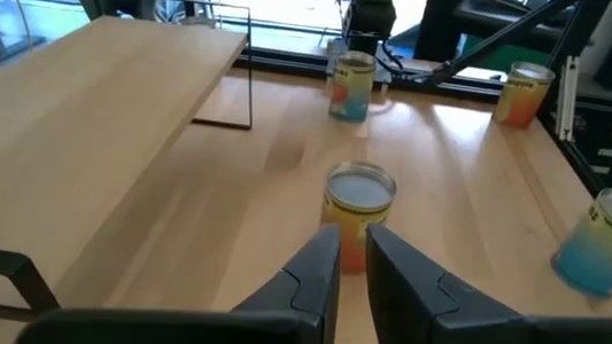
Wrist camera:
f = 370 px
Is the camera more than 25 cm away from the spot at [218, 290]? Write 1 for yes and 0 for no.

1

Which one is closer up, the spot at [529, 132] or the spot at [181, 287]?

spot at [181, 287]

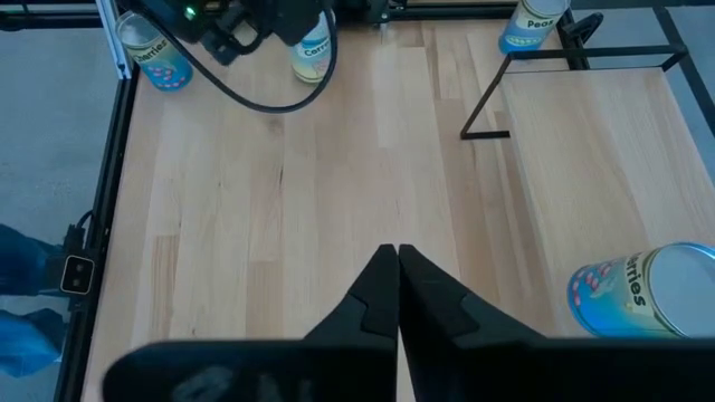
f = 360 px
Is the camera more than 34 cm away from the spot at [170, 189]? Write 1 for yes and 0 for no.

1

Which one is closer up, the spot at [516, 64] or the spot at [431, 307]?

spot at [431, 307]

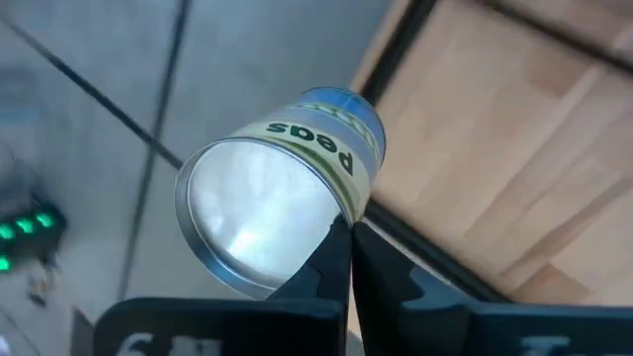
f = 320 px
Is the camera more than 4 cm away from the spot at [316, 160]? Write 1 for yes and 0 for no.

1

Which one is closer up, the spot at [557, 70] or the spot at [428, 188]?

spot at [557, 70]

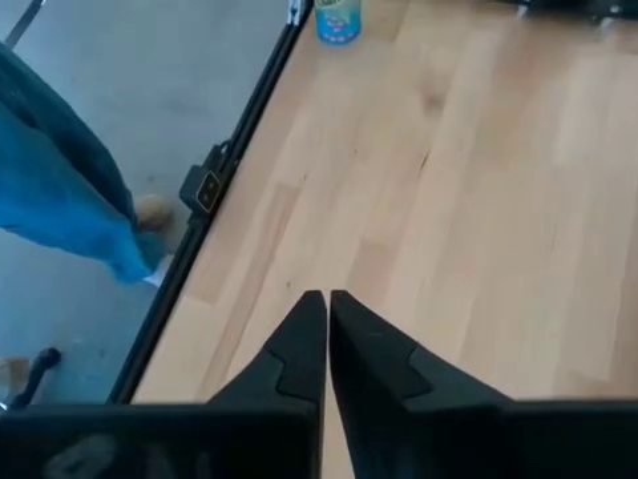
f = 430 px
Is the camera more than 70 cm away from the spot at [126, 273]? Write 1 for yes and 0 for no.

1

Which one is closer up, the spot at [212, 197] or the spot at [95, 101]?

spot at [212, 197]

